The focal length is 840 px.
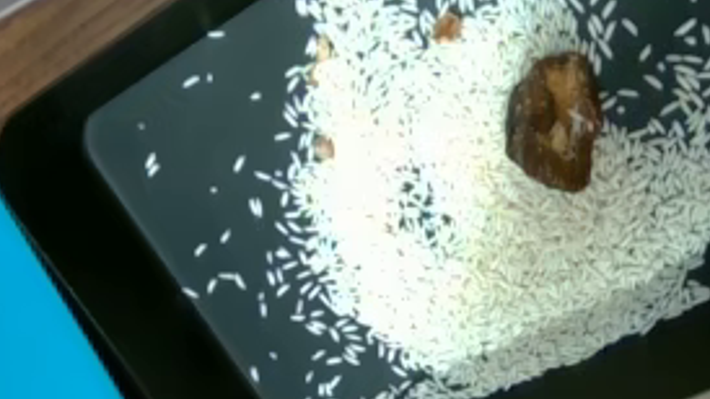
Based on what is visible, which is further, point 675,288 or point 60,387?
point 60,387

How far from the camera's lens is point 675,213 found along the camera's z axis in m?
0.279

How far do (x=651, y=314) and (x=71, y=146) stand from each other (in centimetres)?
21.9

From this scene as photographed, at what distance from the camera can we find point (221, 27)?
0.295 meters

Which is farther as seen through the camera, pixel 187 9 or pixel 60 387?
pixel 60 387

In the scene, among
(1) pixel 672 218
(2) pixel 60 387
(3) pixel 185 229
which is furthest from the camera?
(2) pixel 60 387

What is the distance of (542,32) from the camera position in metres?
0.270

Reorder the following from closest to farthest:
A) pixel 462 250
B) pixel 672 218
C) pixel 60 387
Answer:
pixel 672 218, pixel 462 250, pixel 60 387

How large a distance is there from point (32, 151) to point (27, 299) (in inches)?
3.15

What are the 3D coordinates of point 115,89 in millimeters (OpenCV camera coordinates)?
(-85, -39, 309)

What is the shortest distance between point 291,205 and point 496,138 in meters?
0.079

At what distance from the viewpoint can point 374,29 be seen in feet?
0.929

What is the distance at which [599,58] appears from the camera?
0.269 m

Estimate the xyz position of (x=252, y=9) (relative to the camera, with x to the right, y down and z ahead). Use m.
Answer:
(-0.034, -0.064, 0.291)

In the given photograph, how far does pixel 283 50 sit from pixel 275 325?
10.6 centimetres

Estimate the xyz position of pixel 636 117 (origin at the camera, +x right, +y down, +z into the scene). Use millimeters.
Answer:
(92, -27, 272)

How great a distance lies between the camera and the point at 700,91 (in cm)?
26.5

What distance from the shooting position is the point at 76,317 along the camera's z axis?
33.7 cm

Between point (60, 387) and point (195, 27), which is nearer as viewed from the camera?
point (195, 27)

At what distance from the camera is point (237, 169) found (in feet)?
1.020

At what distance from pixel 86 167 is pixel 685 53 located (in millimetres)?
215

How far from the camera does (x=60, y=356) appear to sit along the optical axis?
1.172 feet

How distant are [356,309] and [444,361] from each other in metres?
0.039
